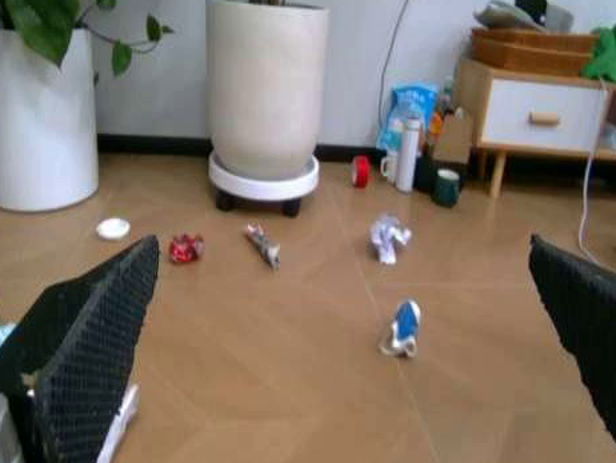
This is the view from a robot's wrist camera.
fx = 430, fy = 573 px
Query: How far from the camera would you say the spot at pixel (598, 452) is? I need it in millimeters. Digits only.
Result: 807
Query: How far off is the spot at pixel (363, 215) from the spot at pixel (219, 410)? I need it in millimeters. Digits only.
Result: 874
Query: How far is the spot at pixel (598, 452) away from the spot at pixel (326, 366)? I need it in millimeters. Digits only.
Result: 531
